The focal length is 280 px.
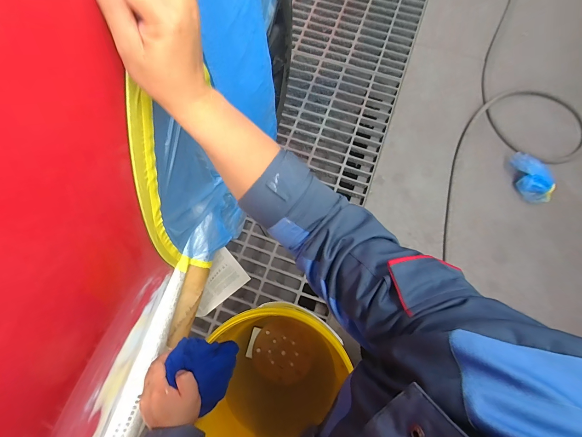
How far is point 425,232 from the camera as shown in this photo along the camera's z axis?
0.861 meters

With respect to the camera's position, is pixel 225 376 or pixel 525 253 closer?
pixel 225 376

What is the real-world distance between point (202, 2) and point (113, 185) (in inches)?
10.02

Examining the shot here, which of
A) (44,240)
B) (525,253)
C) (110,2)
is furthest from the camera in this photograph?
(525,253)

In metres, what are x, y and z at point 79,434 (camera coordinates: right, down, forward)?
(-0.313, 0.318, 0.412)

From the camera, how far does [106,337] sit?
1.331 ft

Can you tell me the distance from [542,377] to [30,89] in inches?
15.64

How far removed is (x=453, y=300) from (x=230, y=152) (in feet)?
0.834

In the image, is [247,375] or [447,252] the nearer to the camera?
[247,375]

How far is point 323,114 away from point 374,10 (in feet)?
1.921

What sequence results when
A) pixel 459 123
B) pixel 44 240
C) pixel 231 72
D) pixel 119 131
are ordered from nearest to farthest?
pixel 44 240 < pixel 119 131 < pixel 231 72 < pixel 459 123

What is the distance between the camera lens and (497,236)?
2.748ft

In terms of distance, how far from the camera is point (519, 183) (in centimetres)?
87.2

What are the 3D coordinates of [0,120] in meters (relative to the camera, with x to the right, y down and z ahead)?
(-0.206, -0.069, 0.197)

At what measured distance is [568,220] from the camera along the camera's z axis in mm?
843

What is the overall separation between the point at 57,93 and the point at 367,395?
1.162 feet

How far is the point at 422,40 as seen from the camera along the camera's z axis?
3.737ft

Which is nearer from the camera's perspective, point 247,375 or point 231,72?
point 231,72

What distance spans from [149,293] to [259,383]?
1.139ft

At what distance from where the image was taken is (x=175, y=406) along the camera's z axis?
41.3cm

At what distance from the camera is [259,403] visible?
63.3cm

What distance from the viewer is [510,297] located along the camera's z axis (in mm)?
813

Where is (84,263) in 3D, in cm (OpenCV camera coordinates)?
(-22.6, 5.0, 30.5)
